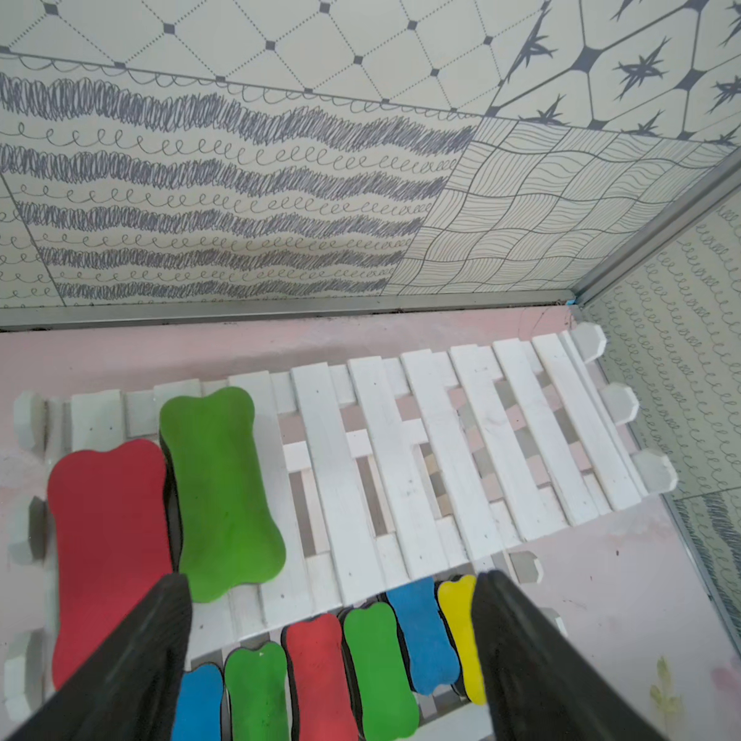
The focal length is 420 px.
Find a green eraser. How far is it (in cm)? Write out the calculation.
Pixel: (218, 487)
Edge pixels: (178, 503), (264, 484)
Apparent span = √((264 − 178)² + (503 − 484)²) = 88 px
Physical span ≈ 3.0 cm
Depth = focal length × physical span ÷ apparent span = 420 × 3.0 ÷ 88 = 14.3 cm
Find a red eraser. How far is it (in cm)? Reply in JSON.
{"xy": [105, 546], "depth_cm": 13.5}
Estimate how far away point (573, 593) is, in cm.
49.0
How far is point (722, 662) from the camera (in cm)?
49.8
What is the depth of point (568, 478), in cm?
21.6
